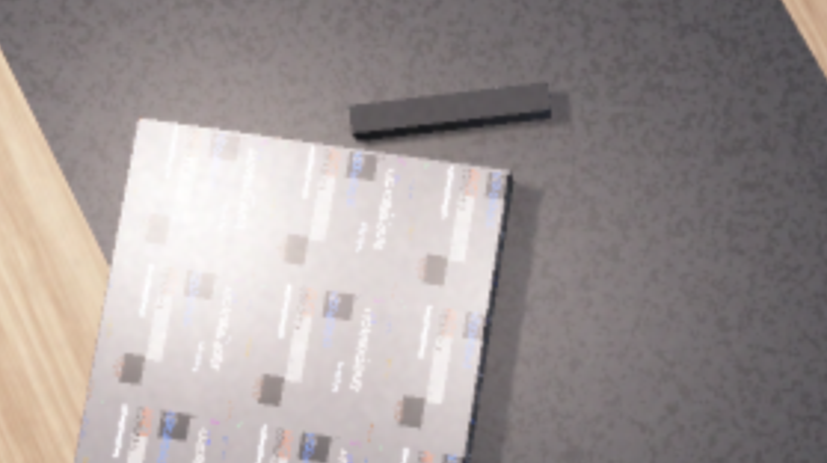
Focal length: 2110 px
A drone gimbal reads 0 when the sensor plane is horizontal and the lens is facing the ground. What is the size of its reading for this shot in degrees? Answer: 11
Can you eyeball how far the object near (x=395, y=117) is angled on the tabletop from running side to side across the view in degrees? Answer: 6
